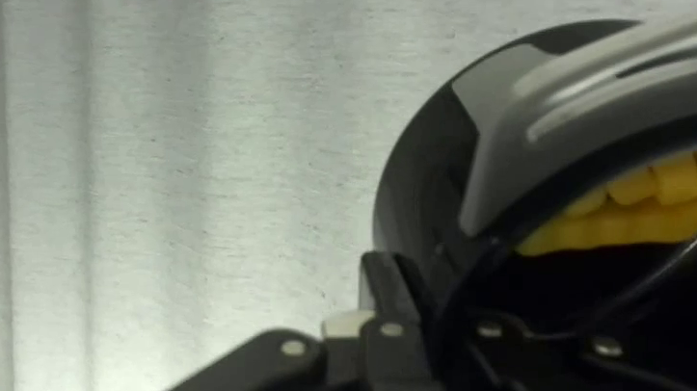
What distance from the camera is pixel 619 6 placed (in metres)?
0.94

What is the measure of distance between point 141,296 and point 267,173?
1.383 feet

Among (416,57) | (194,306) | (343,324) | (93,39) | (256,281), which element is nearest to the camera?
(343,324)

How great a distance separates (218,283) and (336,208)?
301mm

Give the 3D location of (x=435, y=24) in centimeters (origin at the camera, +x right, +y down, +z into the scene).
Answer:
(12.3, -24.9, 105.5)

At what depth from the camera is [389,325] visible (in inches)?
5.05

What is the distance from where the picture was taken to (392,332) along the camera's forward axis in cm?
12.6

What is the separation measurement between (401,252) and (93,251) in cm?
147.4

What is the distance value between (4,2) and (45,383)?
3.297ft

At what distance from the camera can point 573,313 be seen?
21.7 centimetres

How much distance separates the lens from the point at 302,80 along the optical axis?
1.18 meters

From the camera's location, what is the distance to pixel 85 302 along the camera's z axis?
60.97 inches

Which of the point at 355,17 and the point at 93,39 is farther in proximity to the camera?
the point at 93,39

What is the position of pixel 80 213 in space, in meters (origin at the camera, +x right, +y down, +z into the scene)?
(-0.619, 0.041, 1.572)

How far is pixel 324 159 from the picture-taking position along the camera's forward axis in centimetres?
114.2

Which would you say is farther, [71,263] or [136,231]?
[71,263]

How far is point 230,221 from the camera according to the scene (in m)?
1.25

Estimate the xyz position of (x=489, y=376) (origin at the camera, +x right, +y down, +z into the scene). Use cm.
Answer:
(2.2, 2.8, 11.3)

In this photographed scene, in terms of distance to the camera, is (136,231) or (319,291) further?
(136,231)

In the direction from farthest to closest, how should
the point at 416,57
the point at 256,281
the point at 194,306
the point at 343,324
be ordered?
the point at 194,306, the point at 256,281, the point at 416,57, the point at 343,324

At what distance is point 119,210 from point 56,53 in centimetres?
47.9

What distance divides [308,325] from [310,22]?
49.7 cm

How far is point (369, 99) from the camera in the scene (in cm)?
110.1
